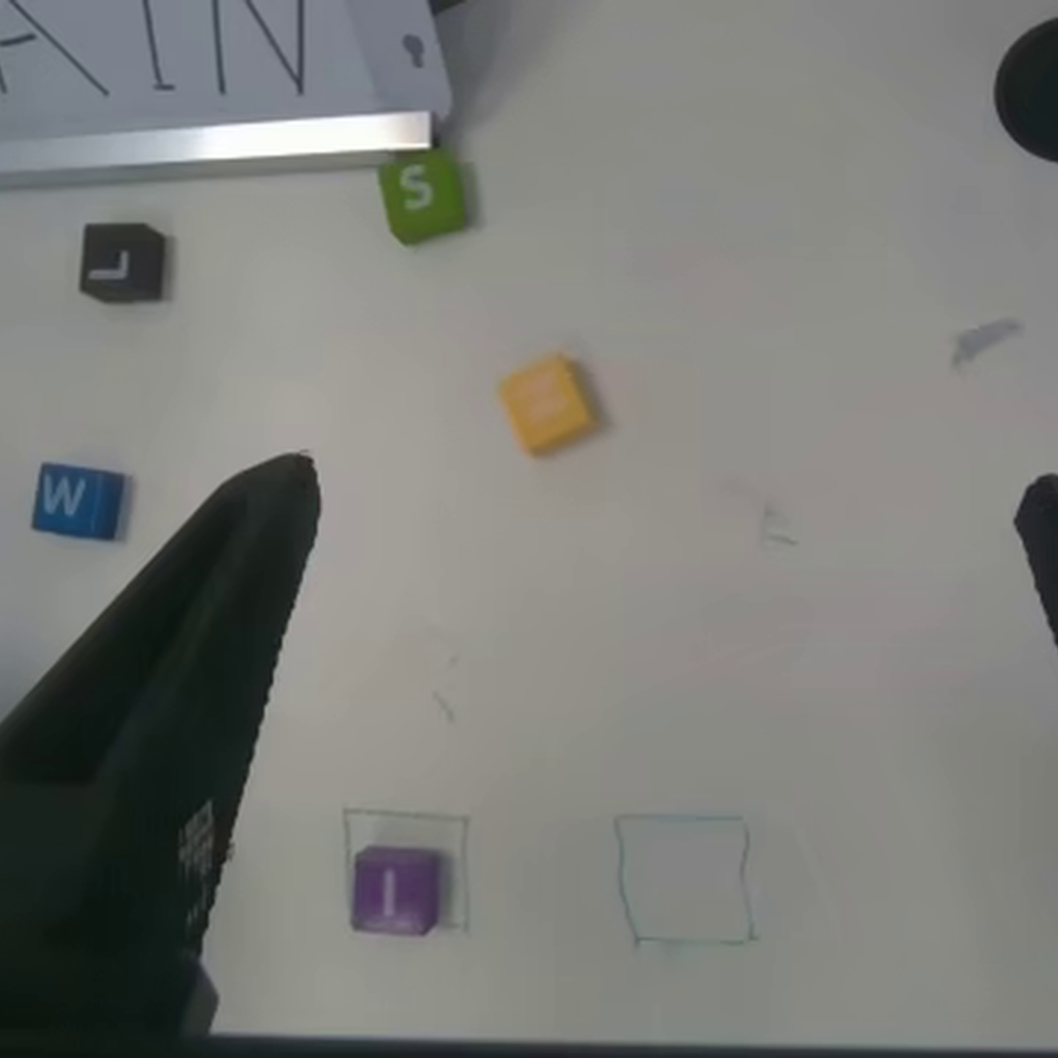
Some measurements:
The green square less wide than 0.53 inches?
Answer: no
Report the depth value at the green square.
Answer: 15.0 inches
